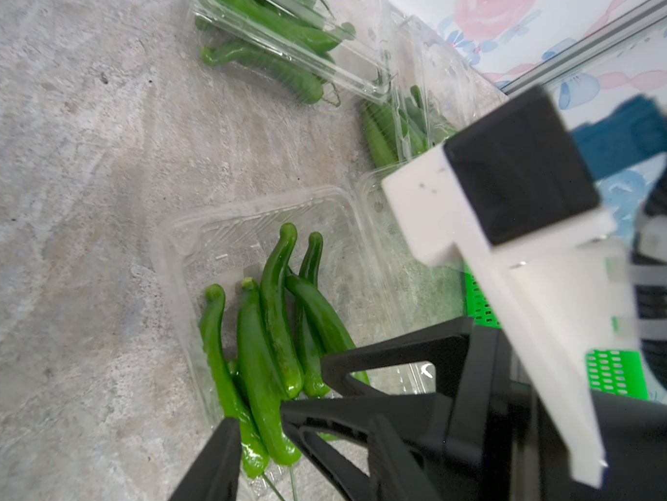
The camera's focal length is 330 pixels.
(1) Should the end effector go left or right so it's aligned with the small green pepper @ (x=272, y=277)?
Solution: left
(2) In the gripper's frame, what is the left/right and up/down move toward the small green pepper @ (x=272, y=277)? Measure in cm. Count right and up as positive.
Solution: (-2.2, -2.6)
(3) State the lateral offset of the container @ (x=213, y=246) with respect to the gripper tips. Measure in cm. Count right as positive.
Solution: -5.9
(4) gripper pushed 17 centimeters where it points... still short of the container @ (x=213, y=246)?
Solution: no
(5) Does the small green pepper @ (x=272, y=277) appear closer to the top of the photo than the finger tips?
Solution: yes
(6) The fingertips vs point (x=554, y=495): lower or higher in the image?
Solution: higher
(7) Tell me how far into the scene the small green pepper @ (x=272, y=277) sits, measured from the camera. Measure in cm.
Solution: 21.1
